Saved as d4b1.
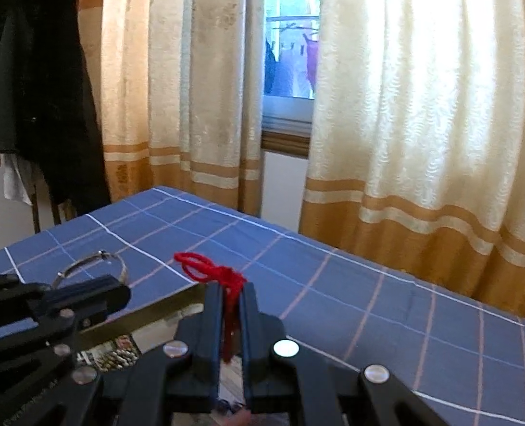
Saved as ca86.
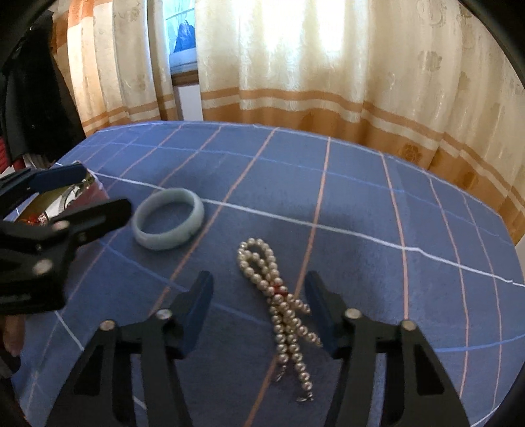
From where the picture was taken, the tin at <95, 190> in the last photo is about 0.157m away.
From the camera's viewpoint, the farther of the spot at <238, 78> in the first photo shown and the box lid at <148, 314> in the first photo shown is the spot at <238, 78> in the first photo shown.
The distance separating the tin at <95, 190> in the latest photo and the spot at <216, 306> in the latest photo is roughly 0.169m.
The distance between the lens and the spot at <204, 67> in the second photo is 0.508m.
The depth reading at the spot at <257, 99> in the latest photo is 0.547m.
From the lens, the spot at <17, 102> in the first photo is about 0.663m away.
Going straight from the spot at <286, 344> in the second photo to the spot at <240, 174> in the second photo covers 0.181m.
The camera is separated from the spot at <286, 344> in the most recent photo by 0.109m.
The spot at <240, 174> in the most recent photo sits 0.227m from the camera.
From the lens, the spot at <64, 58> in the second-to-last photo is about 0.730m away.
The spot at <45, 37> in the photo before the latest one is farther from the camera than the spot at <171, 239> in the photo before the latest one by 0.191m.
